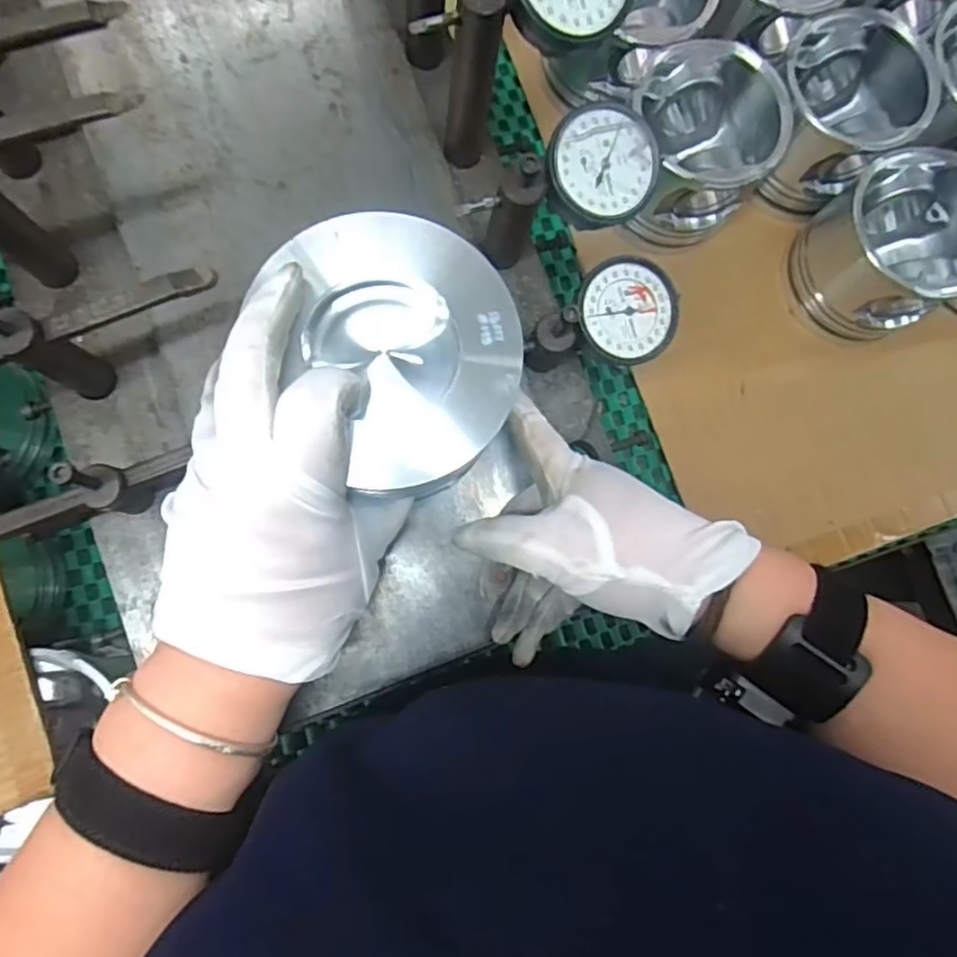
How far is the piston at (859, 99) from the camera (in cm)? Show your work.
Endpoints: (819, 16), (819, 209)
Real span ~ 15.4 cm
Apparent span = 209 - 16 = 193 px
Focal length ~ 650 px
Distance from the camera = focal length * real span / apparent span = 650 * 15.4 / 193 = 51.9 cm
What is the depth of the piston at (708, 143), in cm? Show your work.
Endpoints: (698, 39), (698, 242)
Real span ~ 15.7 cm
Apparent span = 242 - 39 = 203 px
Distance from the camera = focal length * real span / apparent span = 650 * 15.7 / 203 = 50.3 cm
